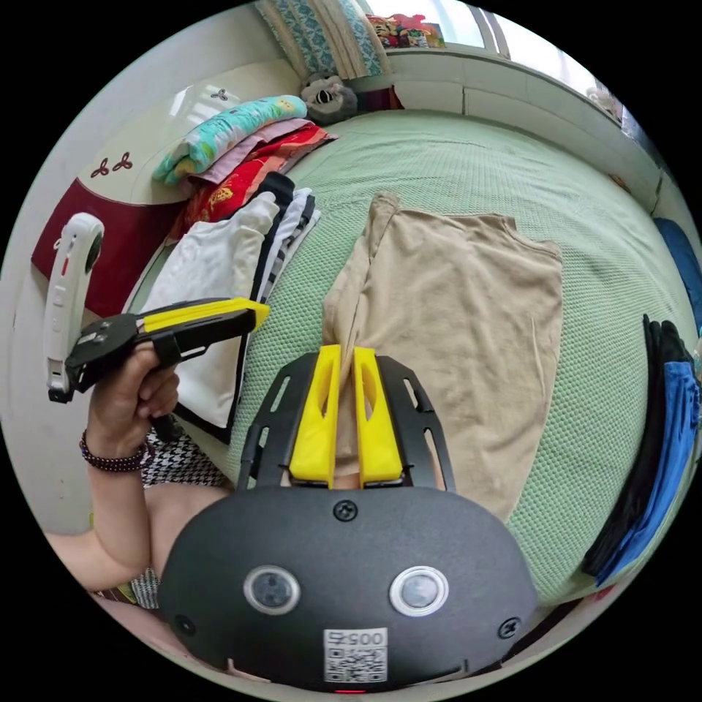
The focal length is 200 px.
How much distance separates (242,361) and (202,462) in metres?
0.829

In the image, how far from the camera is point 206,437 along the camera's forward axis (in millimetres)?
339

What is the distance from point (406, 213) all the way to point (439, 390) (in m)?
0.280

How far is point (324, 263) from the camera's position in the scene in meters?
0.337

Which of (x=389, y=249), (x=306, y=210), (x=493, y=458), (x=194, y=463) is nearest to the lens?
(x=493, y=458)

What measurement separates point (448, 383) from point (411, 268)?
166 mm

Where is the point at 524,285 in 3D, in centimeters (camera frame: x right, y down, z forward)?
(24.7, -10.1, 22.4)

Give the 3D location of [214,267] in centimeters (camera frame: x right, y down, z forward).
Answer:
(-24.9, -15.7, 29.6)

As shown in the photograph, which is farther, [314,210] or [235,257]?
[314,210]

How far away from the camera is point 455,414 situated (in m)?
0.218

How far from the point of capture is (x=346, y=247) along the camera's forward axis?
33.9 cm

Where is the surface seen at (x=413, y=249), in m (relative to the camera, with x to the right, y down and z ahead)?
(0.088, -0.156, 0.271)

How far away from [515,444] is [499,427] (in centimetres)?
3.6

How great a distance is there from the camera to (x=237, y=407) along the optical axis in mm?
323

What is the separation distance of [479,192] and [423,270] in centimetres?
30.6

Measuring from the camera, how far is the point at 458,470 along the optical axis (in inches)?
7.63

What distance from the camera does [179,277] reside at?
317 mm

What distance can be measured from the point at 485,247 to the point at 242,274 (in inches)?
14.47

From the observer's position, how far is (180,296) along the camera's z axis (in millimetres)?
306

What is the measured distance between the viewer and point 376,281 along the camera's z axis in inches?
11.05

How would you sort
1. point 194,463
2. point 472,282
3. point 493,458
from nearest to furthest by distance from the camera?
point 493,458, point 472,282, point 194,463

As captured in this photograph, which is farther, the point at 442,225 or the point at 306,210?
the point at 306,210

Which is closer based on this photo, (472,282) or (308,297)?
(472,282)
